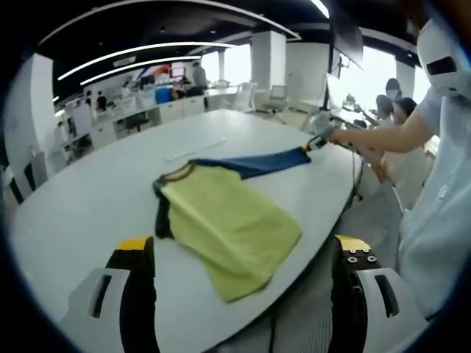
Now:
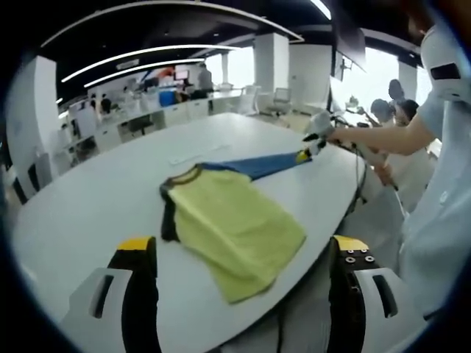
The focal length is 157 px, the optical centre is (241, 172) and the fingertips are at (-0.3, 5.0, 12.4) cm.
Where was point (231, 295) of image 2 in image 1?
[227, 293]
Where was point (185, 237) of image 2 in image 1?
[179, 234]
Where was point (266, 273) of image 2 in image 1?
[263, 270]
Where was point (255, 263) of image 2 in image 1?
[251, 260]
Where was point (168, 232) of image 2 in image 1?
[162, 229]
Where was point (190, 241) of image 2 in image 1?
[185, 238]
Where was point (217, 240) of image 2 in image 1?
[212, 237]
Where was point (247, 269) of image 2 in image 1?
[243, 266]
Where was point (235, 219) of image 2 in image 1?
[229, 216]
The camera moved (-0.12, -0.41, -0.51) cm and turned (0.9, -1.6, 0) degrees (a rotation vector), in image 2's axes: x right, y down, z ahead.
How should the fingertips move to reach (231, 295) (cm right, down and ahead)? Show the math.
In image 1: (227, 293)
Lens distortion: too large to triangulate
Estimated depth ≈ 21.2 cm
Right of the camera ≈ -1.8 cm
Down from the camera ≈ 21.7 cm
Offset = (right, down, depth) - fingertips = (-1.8, 21.7, 21.2) - (-0.3, 5.0, 12.4) = (-1.5, 16.7, 8.8) cm
Between the fingers? no
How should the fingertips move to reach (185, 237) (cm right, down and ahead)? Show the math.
In image 1: (179, 234)
Lens distortion: too large to triangulate
Estimated depth ≈ 31.2 cm
Right of the camera ≈ -12.7 cm
Down from the camera ≈ 14.6 cm
Offset = (right, down, depth) - fingertips = (-12.7, 14.6, 31.2) - (-0.3, 5.0, 12.4) = (-12.4, 9.6, 18.8) cm
Between the fingers? no
